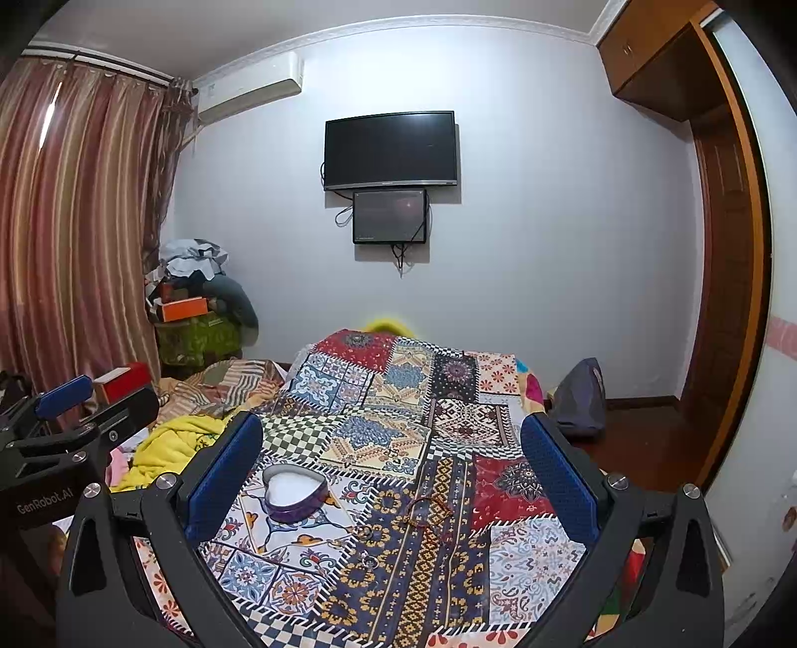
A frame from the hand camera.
Moving the grey bag at pixel (579, 397) the least distance sideways to touch a side border, which border, right or left, would it touch?
Answer:
right
If the camera had to dodge the grey bag at pixel (579, 397), which way should it dodge, right or left?
Answer:
left
